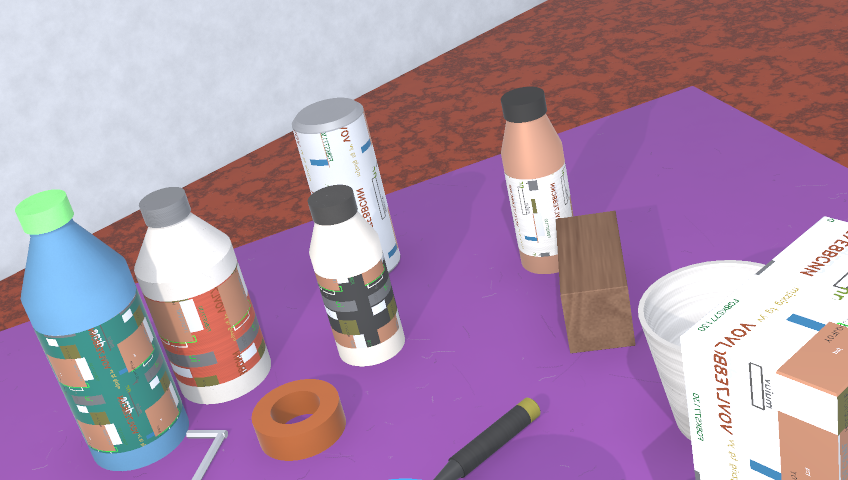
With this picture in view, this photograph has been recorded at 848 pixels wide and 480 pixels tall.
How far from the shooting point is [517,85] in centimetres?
328.7

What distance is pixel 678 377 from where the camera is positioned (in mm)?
588

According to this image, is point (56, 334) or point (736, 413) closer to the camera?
point (736, 413)

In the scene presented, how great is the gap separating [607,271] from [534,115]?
120 mm

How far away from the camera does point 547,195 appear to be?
0.77 m

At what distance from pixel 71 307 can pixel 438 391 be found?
0.758ft

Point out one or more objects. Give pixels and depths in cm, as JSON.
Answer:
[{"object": "block", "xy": [593, 283], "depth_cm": 69.4}]

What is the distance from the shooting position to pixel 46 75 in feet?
9.21

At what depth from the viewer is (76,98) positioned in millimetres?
2875

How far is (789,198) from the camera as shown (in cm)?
82.2

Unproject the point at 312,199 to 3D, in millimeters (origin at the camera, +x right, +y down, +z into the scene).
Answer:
(-72, -26, 710)

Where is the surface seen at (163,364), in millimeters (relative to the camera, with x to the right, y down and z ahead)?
(-165, 79, 703)

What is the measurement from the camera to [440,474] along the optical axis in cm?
62.5

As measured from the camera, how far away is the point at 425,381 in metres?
0.72

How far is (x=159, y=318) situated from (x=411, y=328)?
173 millimetres

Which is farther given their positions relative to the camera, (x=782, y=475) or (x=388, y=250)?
(x=388, y=250)

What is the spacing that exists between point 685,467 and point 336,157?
328 mm

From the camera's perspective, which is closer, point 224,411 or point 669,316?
point 669,316
